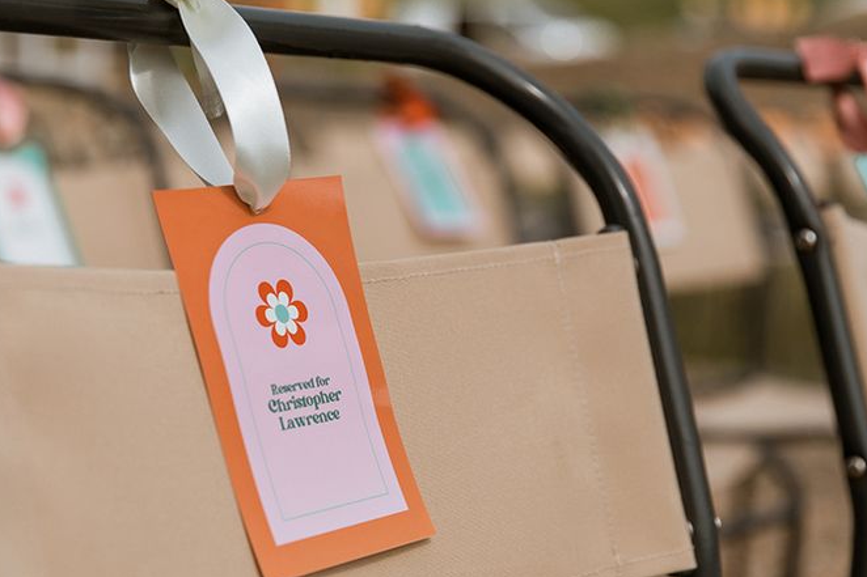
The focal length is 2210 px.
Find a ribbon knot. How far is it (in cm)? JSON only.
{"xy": [848, 104], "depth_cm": 114.8}
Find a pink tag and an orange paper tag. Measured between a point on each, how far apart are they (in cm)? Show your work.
Pink tag: at (299, 386), depth ~ 93.1 cm
Orange paper tag: at (292, 374), depth ~ 92.9 cm
Difference across the image ~ 0.6 cm
Depth difference = 93.1 - 92.9 = 0.2 cm
Distance = sqrt(difference across the image**2 + depth difference**2) = sqrt(0.6**2 + 0.2**2) = 0.6 cm
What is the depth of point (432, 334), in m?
0.970
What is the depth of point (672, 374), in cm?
101.7
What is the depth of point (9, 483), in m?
0.873
